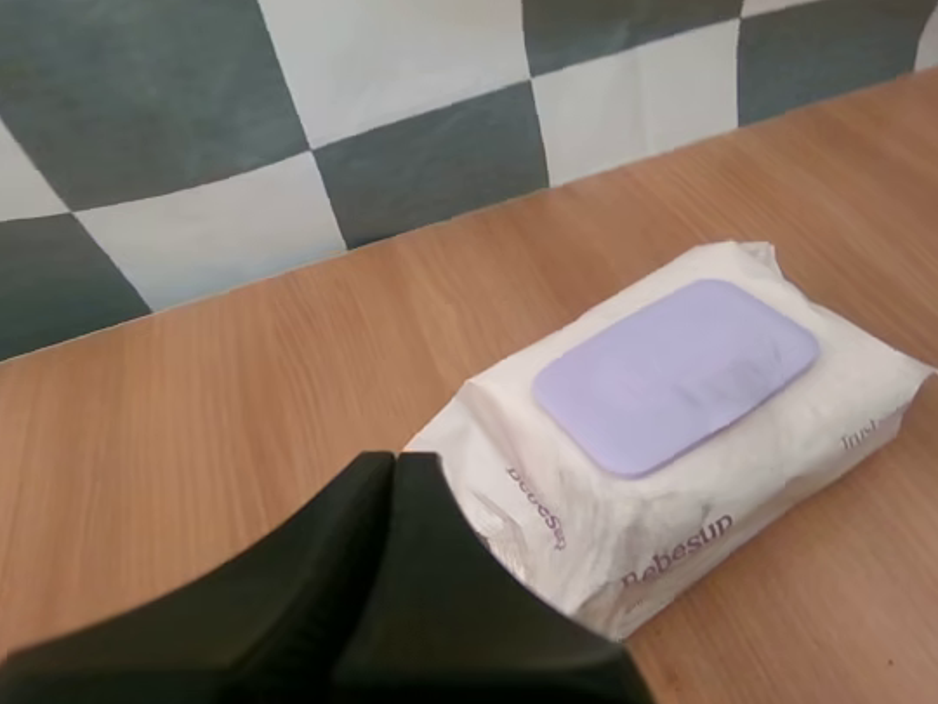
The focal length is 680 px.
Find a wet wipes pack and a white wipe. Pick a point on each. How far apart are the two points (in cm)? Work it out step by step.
Wet wipes pack: at (631, 445), depth ≈ 25.5 cm
White wipe: at (608, 546), depth ≈ 24.0 cm
Gap across the image ≈ 3.5 cm
Depth gap = 25.5 - 24.0 = 1.5 cm
Straight-line distance = √(gap across the image² + depth gap²) = √(3.5² + 1.5²) = 3.8 cm
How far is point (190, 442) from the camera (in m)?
0.389
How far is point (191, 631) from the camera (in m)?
0.062
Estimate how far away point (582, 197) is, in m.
0.494
